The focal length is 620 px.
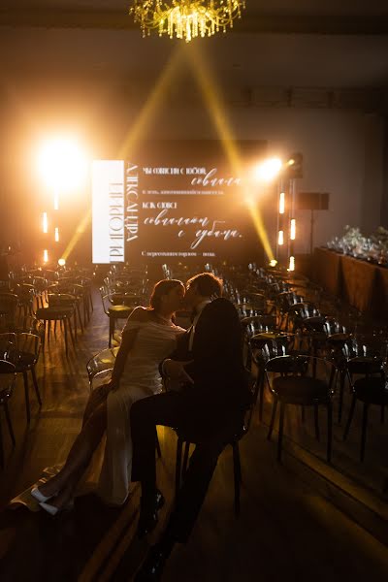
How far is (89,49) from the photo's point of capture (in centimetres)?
1149

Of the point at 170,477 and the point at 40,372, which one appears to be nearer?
the point at 170,477

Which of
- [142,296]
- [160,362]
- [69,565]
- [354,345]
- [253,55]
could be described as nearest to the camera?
[69,565]

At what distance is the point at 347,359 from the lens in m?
4.92

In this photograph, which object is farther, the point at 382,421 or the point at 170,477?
the point at 382,421

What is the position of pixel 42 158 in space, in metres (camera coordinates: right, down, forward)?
(-3.59, -3.14, 14.80)

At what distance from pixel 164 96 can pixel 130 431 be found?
40.0ft

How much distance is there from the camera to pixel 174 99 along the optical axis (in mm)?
14523

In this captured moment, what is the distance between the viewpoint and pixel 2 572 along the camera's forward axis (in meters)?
3.01

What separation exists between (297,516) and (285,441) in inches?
46.5

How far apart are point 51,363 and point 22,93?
31.3ft

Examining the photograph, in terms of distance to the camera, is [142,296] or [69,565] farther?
[142,296]

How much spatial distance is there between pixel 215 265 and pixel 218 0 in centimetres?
681

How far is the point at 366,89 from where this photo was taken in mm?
14539

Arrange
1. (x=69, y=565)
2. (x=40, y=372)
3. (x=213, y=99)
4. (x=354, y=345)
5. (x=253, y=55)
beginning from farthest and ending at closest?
(x=213, y=99) → (x=253, y=55) → (x=40, y=372) → (x=354, y=345) → (x=69, y=565)

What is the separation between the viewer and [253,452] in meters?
4.54

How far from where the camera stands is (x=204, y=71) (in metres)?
12.8

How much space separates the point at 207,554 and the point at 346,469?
1.44 metres

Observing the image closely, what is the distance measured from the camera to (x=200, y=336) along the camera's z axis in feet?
10.9

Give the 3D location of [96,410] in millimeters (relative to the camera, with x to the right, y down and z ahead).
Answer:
(-571, 702, 3662)

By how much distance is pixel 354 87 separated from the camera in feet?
47.6

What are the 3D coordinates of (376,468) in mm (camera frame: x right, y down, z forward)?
(1251, 1218, 4277)

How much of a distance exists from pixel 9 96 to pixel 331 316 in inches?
417
